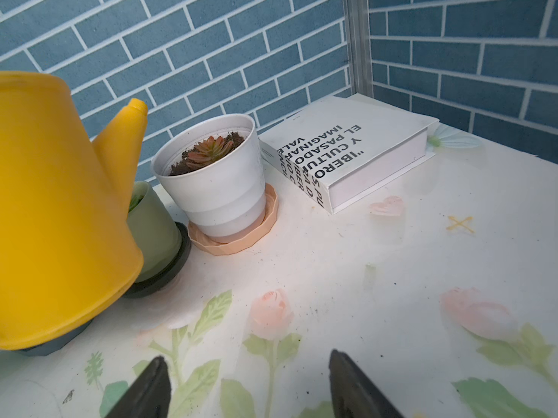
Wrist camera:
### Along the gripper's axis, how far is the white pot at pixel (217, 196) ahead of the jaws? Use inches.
Something like 7.9 inches.

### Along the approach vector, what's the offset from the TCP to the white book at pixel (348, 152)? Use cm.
Approx. 27.5 centimeters.

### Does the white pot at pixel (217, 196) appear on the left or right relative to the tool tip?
My answer: left.

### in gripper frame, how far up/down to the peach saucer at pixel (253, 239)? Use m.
Shift 0.081 meters down.

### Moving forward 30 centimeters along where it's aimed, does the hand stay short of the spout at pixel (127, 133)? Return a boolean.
False

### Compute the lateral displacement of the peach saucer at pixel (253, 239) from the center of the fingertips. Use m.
Around 0.012 meters to the right.

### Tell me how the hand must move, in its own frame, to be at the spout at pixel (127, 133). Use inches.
Move 3.6 inches to the left, 2.2 inches up and 5.6 inches forward.

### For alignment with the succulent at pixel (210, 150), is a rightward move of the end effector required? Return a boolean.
False

